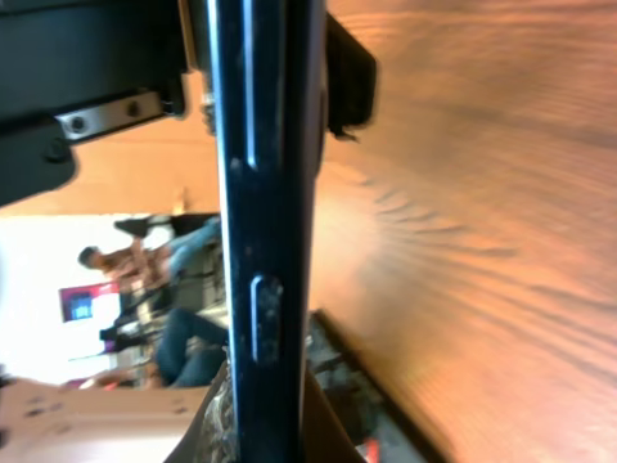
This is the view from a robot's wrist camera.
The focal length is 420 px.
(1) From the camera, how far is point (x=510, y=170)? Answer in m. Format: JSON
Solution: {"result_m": 0.306}
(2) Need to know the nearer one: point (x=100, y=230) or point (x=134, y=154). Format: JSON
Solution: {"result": "point (x=134, y=154)"}
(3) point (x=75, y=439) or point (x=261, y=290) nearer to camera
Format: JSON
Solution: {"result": "point (x=261, y=290)"}
